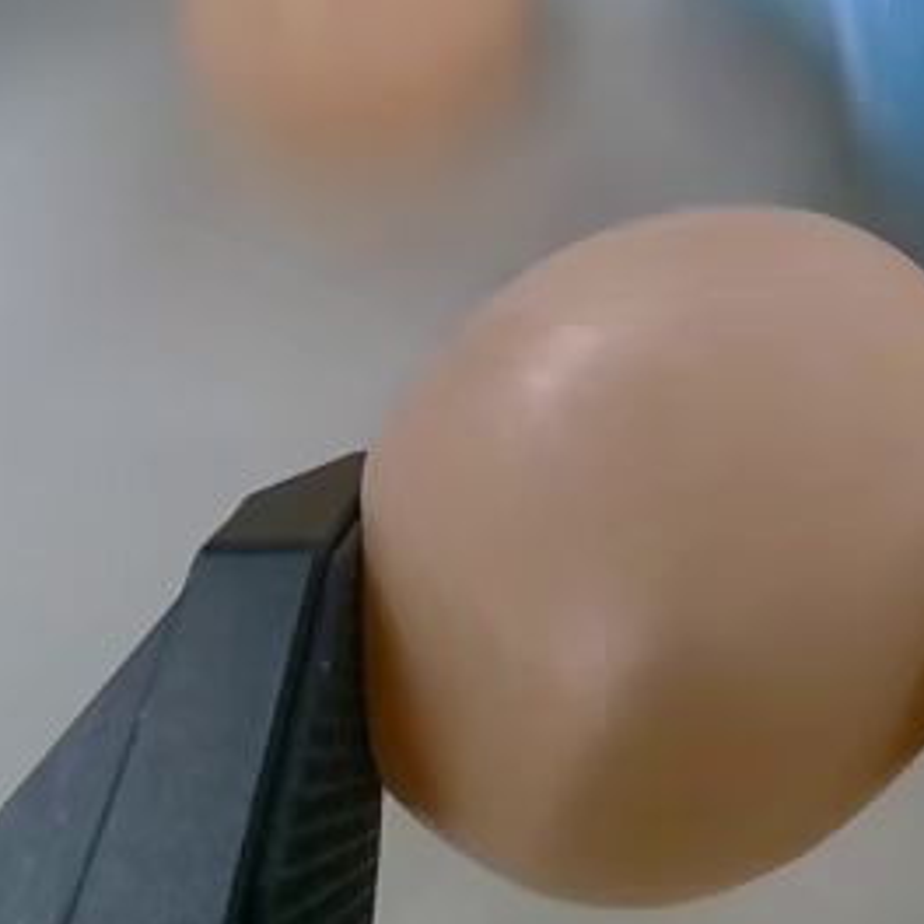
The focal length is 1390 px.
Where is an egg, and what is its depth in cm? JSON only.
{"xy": [687, 488], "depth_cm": 7.3}
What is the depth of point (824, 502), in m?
0.07
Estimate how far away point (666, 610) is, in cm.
7.2
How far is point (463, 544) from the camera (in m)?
0.07
